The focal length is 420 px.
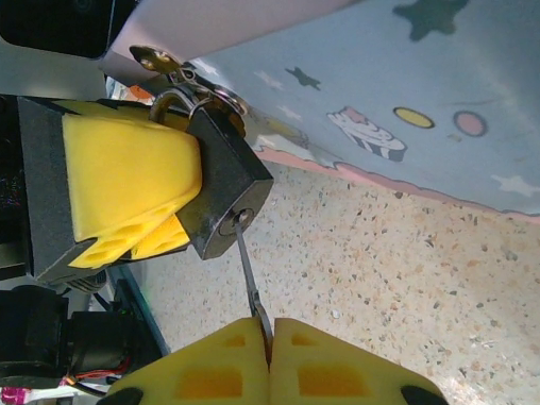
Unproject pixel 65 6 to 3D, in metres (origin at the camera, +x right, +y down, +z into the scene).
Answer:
(-0.076, -0.073, 0.150)

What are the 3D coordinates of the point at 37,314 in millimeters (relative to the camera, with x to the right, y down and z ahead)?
(-220, 106, 393)

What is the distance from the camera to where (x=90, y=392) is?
16.93 inches

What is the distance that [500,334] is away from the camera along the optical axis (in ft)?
0.42

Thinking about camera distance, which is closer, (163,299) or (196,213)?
(196,213)

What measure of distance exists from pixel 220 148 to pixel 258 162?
0.034 ft

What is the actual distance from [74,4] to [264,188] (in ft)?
0.37

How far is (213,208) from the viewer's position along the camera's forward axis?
0.355ft

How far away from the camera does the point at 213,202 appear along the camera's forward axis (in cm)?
10.8

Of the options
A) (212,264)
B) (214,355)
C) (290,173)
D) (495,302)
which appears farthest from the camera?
(212,264)

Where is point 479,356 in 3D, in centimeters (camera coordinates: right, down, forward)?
(6.6, 4.8, 13.2)

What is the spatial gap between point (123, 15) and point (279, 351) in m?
0.15

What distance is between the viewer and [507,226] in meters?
0.13

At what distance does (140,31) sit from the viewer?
0.09m

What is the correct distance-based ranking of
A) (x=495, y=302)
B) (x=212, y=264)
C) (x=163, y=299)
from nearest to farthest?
1. (x=495, y=302)
2. (x=212, y=264)
3. (x=163, y=299)

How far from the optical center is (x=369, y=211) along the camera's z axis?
0.18 m

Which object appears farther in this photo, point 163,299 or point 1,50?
point 163,299

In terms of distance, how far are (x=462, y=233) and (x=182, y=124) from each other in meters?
0.10

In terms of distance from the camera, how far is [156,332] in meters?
0.41

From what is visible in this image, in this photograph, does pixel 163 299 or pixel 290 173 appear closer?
pixel 290 173

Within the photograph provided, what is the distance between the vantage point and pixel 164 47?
92 mm

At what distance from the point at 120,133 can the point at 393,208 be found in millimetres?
111

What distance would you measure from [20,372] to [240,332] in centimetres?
37.7
